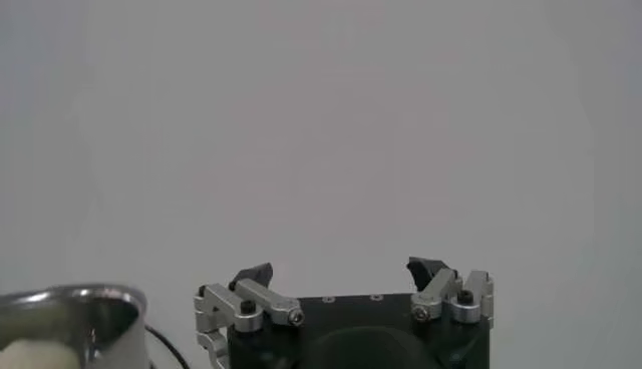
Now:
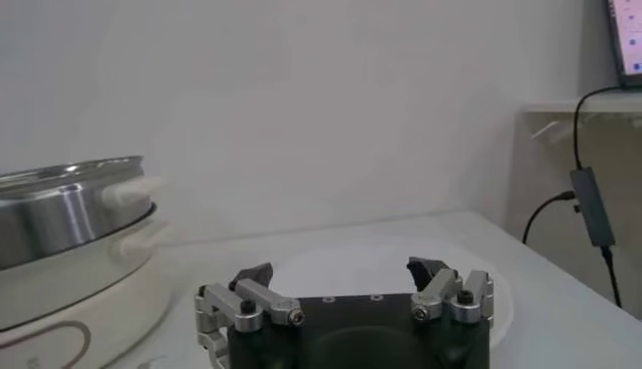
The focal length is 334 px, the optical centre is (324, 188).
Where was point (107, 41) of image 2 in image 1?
[161, 104]
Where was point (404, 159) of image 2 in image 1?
[608, 294]
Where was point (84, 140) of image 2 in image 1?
[126, 228]
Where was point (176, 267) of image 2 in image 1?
out of view
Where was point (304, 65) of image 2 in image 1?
[429, 132]
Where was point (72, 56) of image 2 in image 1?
[122, 124]
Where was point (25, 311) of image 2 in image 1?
out of view
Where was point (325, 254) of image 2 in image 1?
out of view
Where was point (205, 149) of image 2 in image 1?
[271, 251]
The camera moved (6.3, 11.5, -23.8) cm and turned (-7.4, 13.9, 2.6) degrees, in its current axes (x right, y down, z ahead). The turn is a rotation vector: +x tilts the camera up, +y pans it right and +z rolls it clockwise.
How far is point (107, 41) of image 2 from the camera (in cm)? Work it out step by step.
Match in image 1: (161, 104)
Lens distortion: small
Without the rotation = (161, 104) rotated by (7.4, -13.9, -2.6) degrees = (27, 48)
Disparity in x = 27 − 107 = -80 px
Pixels from centre = 27 − 324 = -297 px
Depth = (focal length × move right − pixels from centre × move ahead) ÷ disparity = (334 × 6.3 − (-297) × (-23.8)) ÷ (-80) = (2104.2 − 7068.6) ÷ (-80) = -4964.4 ÷ (-80) = 62.1 cm
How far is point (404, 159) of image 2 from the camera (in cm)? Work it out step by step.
Match in image 1: (608, 294)
Lens distortion: small
Without the rotation = (608, 294) rotated by (7.4, -13.9, -2.6) degrees = (488, 227)
Disparity in x = 488 − 404 = 84 px
Pixels from centre = 488 − 324 = 164 px
Depth = (focal length × move right − pixels from centre × move ahead) ÷ disparity = (334 × 6.3 − 164 × (-23.8)) ÷ 84 = (2104.2 − (-3903.2)) ÷ 84 = 6007.4 ÷ 84 = 71.5 cm
